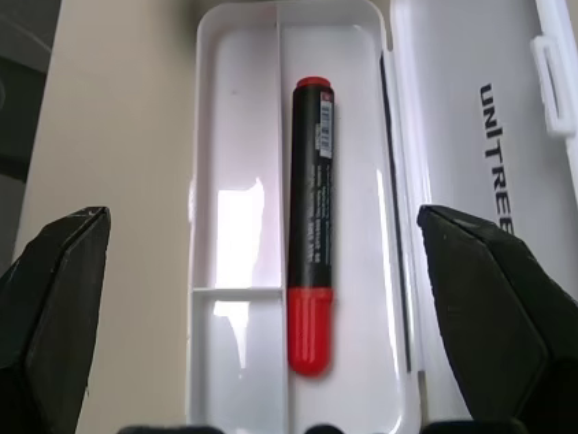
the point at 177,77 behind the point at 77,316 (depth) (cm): 15.6
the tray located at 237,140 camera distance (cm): 24.3
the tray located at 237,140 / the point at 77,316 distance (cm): 15.6
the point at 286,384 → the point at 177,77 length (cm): 14.7
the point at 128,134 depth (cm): 24.5
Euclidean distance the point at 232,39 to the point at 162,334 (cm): 14.2
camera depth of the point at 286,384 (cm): 21.3
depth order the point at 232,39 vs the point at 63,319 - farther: point at 232,39
